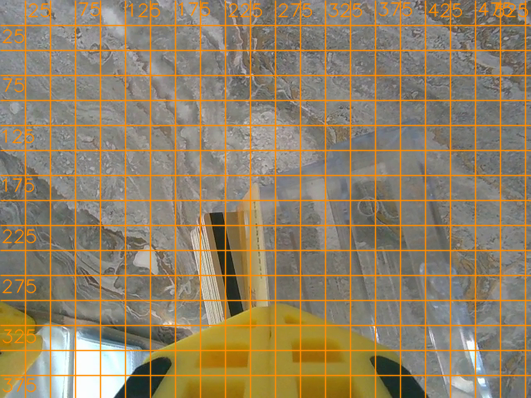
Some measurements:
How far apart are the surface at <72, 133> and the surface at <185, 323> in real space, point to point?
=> 168 mm
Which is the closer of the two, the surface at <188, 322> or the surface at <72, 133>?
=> The surface at <188, 322>
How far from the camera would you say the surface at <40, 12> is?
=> 263 mm
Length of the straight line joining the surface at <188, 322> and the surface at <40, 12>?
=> 274 mm
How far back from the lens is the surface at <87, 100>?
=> 246 mm
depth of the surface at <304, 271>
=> 192 mm
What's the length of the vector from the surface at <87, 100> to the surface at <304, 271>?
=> 206 mm
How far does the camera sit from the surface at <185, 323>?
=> 214 mm
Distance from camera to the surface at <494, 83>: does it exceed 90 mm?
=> Yes
